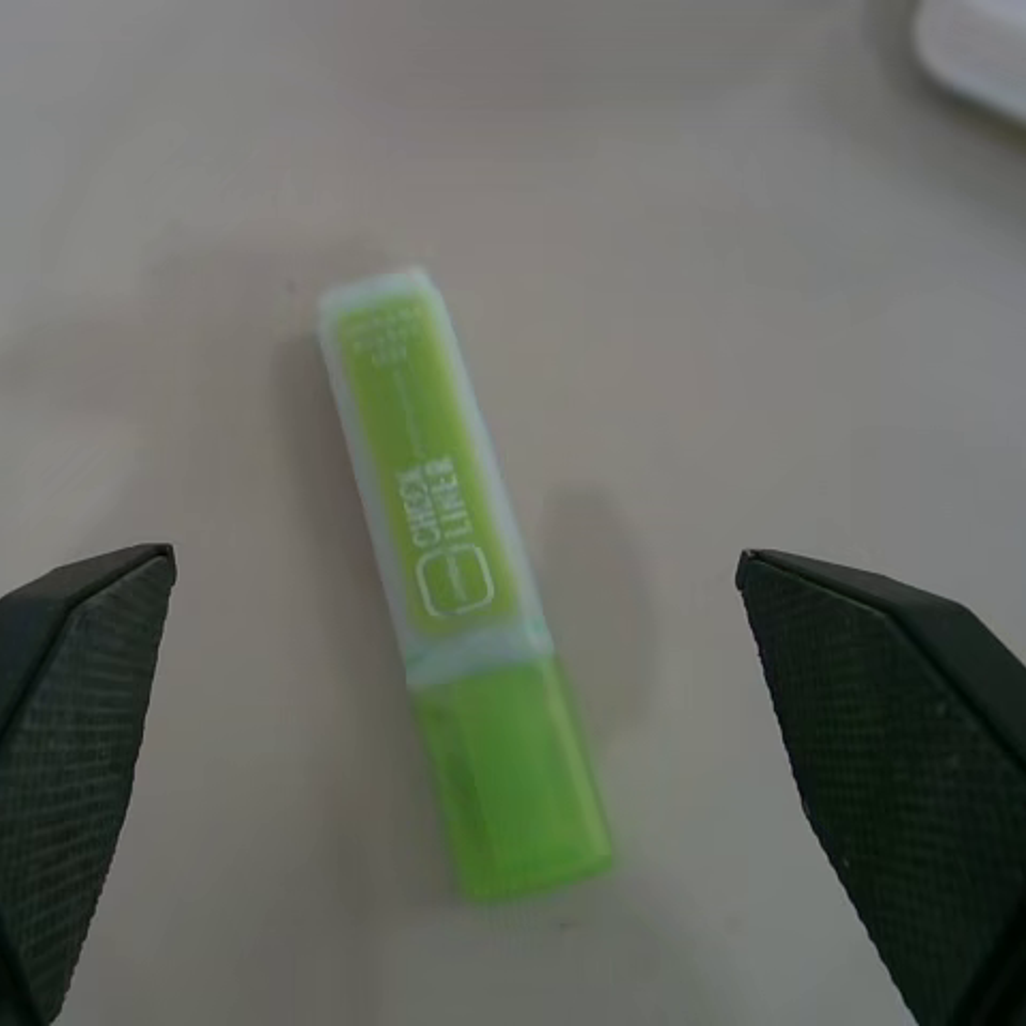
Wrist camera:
At full length, the green marker measures close to 10 cm.
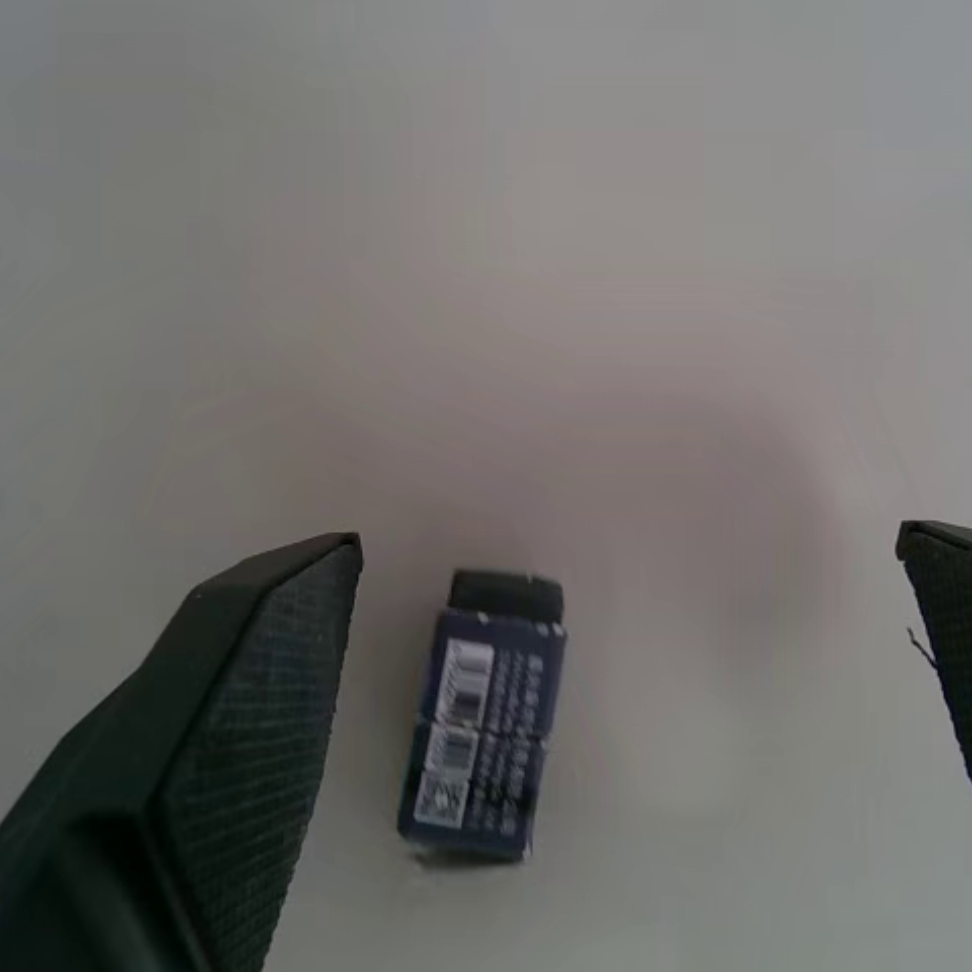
At full length, the small dark blue labelled block measures close to 3 cm.
